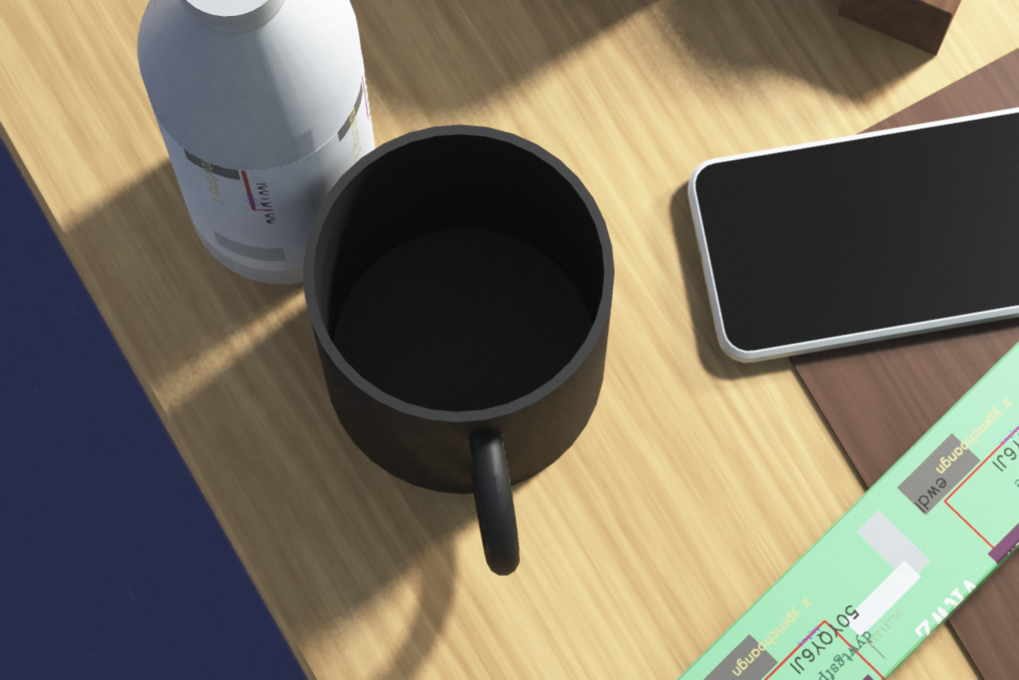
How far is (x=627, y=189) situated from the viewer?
91.7 centimetres

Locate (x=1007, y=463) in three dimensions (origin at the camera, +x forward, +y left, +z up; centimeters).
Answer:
(85.1, -15.1, -3.8)

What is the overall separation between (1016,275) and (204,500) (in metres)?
0.96

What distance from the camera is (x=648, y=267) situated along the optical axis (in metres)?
0.91

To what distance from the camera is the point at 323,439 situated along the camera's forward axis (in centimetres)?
89.3

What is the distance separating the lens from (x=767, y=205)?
90.5 centimetres

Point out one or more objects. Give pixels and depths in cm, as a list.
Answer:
- mug (462, 313): 90.1 cm

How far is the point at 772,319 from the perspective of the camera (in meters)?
0.89

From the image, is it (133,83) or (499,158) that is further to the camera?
(133,83)

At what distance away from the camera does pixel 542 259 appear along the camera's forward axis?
2.972 ft

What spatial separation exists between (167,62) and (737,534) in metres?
0.24

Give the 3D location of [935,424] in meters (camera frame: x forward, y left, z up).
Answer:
(0.855, -0.130, -0.026)

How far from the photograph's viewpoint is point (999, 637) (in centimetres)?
87.4

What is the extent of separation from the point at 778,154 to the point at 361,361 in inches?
5.95

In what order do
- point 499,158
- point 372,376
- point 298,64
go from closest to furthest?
point 298,64
point 499,158
point 372,376

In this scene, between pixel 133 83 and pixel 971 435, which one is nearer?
pixel 971 435

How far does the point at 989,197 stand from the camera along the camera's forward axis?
2.970 feet

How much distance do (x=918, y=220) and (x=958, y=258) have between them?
0.059ft
